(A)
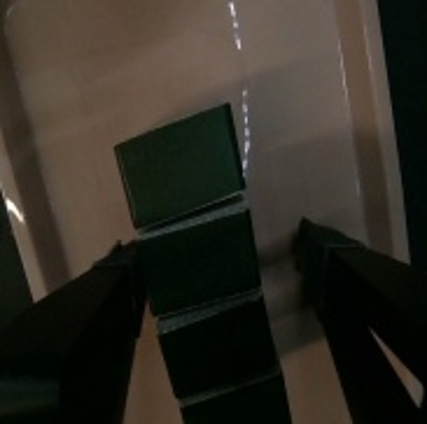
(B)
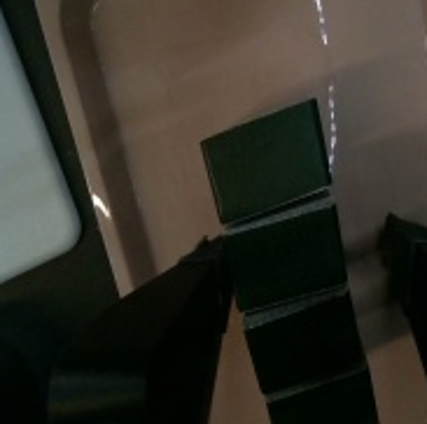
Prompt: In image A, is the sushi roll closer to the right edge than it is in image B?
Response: No.

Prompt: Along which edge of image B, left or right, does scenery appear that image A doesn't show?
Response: Left.

